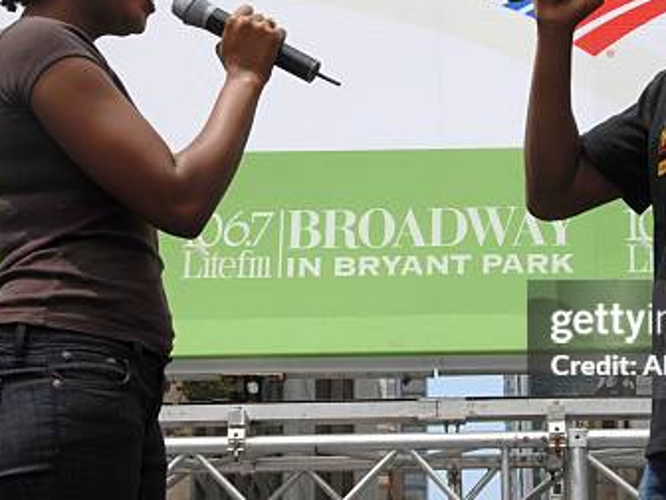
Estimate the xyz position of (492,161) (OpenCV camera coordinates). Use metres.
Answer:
(0.43, -0.24, 4.47)

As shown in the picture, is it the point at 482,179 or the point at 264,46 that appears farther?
the point at 482,179

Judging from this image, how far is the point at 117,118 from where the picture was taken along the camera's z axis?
1.83 meters

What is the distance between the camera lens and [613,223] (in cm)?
442

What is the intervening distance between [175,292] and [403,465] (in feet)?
2.49

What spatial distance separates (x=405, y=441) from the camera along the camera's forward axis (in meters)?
4.18

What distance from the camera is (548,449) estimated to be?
412 centimetres

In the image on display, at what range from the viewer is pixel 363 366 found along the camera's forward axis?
4430 mm

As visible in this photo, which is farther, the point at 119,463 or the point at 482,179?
the point at 482,179

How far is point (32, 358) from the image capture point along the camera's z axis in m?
1.77

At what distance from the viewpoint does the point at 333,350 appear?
4389 millimetres

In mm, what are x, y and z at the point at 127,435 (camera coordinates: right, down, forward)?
(-215, 194, 1773)

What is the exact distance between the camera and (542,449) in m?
4.15

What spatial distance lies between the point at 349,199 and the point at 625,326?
80 cm

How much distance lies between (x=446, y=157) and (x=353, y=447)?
2.72ft

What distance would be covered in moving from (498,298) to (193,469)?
0.90 meters

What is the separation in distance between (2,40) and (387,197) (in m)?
2.58

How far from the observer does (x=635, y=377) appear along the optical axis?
4363 mm

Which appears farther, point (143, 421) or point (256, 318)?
point (256, 318)

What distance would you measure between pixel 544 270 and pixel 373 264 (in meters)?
0.45

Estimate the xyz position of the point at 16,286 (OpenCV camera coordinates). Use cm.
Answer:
(-34, 4, 183)
